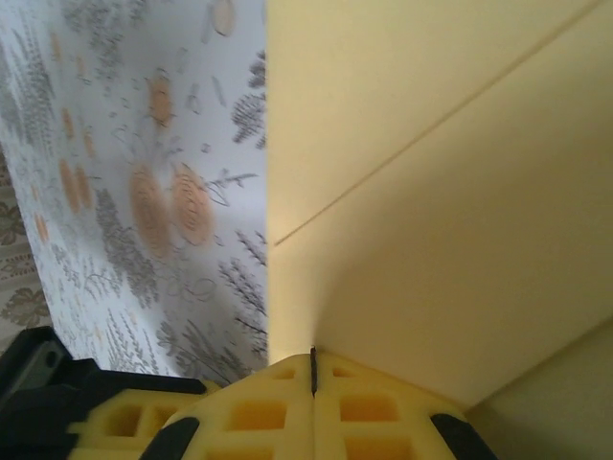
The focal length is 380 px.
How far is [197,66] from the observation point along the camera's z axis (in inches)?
4.26

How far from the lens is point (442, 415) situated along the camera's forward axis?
2.45 inches

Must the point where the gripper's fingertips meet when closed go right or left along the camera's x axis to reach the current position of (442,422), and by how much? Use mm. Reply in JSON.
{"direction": "right", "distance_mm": 21}

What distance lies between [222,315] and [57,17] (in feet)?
0.60

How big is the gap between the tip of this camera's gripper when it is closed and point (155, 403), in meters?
0.06

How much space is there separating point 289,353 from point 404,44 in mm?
81

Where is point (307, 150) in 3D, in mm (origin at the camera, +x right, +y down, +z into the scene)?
(0, -17, 82)

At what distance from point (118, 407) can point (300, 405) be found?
8.0 cm

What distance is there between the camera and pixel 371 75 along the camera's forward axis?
0.07 metres

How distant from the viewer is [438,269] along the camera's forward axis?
0.214 feet

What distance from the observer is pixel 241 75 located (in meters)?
0.09

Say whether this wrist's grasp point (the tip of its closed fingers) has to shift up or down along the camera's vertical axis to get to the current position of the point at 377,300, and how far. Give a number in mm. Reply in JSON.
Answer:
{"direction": "up", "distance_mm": 21}

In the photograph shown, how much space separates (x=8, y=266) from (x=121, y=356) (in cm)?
44.8

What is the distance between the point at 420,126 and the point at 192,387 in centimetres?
11.3

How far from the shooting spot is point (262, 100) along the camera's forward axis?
0.298 ft

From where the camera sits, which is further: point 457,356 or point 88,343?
point 88,343

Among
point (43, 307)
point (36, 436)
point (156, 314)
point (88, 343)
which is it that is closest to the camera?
point (36, 436)

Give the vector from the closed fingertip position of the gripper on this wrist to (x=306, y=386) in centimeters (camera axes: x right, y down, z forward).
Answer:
(-0.2, -0.5, -2.0)

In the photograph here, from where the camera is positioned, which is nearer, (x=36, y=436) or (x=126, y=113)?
(x=36, y=436)

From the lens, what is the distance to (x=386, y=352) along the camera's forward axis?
0.08 metres

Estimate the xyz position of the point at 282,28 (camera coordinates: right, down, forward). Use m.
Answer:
(-0.006, -0.044, 0.080)

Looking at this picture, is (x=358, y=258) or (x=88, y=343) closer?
(x=358, y=258)

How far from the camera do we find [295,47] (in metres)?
0.08

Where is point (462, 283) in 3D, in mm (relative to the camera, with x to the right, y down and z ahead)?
(26, 9, 63)

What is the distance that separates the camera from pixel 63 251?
13.72 inches

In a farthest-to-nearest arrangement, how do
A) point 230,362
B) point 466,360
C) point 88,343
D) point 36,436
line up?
point 88,343
point 230,362
point 36,436
point 466,360

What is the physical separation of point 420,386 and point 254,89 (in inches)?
3.02
